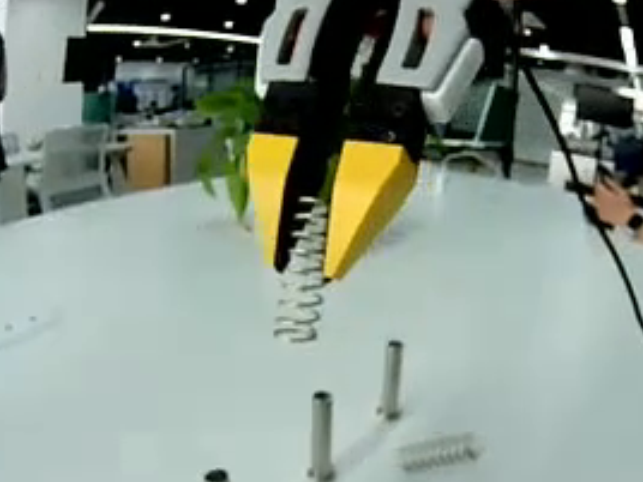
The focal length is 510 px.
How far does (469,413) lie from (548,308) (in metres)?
0.284

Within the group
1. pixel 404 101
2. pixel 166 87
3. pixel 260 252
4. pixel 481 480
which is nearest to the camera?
pixel 404 101

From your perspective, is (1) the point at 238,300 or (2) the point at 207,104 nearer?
(1) the point at 238,300

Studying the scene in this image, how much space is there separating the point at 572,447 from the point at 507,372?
0.371ft

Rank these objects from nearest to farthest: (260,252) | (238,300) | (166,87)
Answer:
1. (238,300)
2. (260,252)
3. (166,87)

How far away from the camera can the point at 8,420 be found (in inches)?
12.69

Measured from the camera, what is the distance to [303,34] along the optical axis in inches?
7.25

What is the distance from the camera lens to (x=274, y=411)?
0.355 meters

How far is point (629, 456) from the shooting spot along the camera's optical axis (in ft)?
0.969

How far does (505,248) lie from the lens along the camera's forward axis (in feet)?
2.757

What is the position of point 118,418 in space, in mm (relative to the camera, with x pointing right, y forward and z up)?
(-152, 338, -123)

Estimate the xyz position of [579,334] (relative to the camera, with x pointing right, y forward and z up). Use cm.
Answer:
(28.5, 50.4, -9.5)

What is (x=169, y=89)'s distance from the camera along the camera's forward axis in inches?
242.30

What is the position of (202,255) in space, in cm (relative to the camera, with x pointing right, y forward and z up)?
(-17.3, 73.3, -1.7)

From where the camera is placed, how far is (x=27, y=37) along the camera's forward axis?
4.819m

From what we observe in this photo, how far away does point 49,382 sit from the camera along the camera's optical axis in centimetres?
38.0

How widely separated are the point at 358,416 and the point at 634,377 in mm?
281

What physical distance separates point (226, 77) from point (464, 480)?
6.564 metres

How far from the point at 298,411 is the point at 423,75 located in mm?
269

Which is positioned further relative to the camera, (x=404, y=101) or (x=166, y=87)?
(x=166, y=87)

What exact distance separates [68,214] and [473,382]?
0.954m

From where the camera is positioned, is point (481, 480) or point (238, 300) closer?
point (481, 480)

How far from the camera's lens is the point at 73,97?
5378 mm
